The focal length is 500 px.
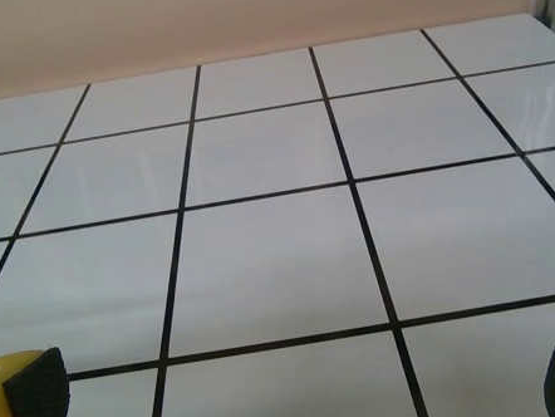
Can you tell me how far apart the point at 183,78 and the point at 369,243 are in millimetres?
251

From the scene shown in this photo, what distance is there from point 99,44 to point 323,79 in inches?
8.39

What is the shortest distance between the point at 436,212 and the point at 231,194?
0.379 ft

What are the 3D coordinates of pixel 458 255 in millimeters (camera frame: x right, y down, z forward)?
(85, 22, 230)

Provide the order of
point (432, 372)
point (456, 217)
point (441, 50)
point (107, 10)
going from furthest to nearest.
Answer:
point (107, 10)
point (441, 50)
point (456, 217)
point (432, 372)

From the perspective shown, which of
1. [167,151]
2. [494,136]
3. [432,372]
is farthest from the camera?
[167,151]

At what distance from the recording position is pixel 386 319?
0.211m

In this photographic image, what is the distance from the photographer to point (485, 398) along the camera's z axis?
178 mm

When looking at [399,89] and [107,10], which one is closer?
[399,89]

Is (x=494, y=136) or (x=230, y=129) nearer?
(x=494, y=136)

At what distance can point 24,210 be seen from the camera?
311 millimetres

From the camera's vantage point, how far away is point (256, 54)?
1.506 ft

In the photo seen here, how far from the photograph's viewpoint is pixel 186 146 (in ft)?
1.111

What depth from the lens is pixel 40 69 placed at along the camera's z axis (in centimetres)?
45.9

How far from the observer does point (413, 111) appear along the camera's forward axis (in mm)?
330

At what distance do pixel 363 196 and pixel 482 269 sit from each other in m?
0.076

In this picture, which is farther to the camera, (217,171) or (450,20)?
(450,20)

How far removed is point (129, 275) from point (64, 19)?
0.962 ft

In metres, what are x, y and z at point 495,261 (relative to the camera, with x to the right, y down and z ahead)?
(0.100, 0.024, 0.224)

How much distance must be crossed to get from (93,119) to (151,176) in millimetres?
106

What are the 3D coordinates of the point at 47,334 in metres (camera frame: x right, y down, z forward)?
(-0.107, 0.058, 0.234)

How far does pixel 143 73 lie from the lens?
46.5 centimetres

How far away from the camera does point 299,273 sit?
238mm
